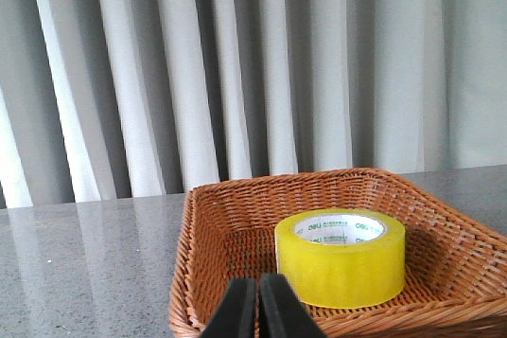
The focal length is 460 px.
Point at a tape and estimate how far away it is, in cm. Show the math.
Pixel: (341, 257)
Endpoints: (277, 258), (404, 258)
Apparent size = 404 − 277 = 127 px
Physical size ≈ 10.3 cm
Distance = focal length × physical size ÷ apparent size = 460 × 10.3 ÷ 127 = 37.3 cm
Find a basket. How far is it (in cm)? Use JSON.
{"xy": [476, 289], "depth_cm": 34.5}
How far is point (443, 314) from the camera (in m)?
0.250
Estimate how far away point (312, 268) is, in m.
0.364
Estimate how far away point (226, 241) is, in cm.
52.0
